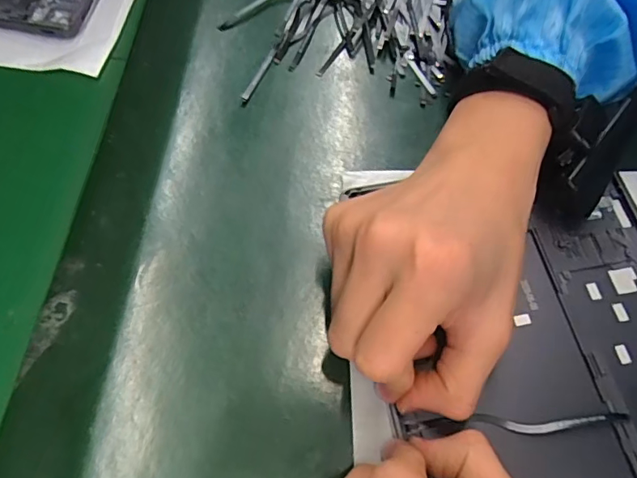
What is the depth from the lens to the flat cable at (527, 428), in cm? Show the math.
Edge pixels: (406, 423), (602, 421)
Real size across the view ≈ 9.3 cm
Size in pixels = sqrt((602 - 406)^2 + (423 - 421)^2) = 196 px
Focal length ≈ 510 px
Distance from the camera = focal length * real size / size in pixels = 510 * 9.3 / 196 = 24.2 cm
